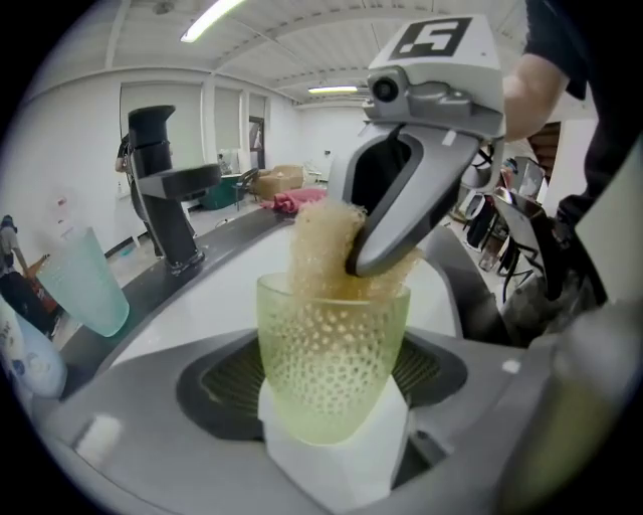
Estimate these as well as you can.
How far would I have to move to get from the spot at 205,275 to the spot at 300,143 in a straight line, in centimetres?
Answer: About 587.6 cm, straight-line.
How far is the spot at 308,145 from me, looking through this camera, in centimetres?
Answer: 441.3 cm or so.
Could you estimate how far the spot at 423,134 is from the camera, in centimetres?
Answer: 6.8 cm from the camera.
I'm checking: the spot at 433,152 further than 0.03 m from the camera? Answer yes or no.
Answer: yes
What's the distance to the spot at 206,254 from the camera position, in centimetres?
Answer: The depth is 19.4 cm.
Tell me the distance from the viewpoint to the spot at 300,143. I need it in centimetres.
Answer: Roughly 450.7 cm.
